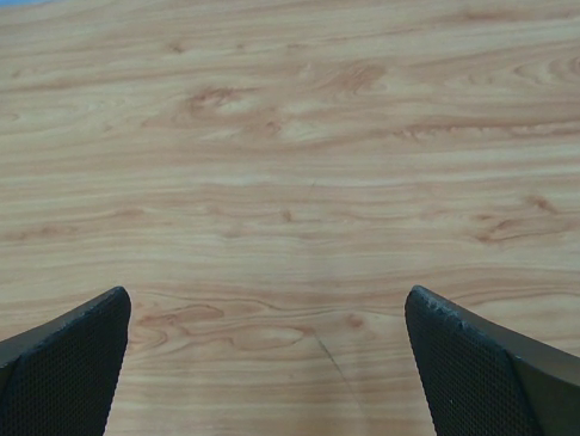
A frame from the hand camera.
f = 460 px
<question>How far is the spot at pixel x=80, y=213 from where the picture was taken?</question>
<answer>329 millimetres</answer>
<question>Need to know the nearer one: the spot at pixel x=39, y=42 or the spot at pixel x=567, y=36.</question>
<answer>The spot at pixel x=567, y=36</answer>
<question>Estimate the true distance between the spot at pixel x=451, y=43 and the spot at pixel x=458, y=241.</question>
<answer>171 millimetres</answer>
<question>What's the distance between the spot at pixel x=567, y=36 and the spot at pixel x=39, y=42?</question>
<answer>447 millimetres</answer>
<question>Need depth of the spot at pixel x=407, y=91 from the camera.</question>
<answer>350 millimetres</answer>
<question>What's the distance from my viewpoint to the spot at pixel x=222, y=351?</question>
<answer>270 millimetres</answer>
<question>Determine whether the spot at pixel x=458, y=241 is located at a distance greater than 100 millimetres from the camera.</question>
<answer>Yes</answer>
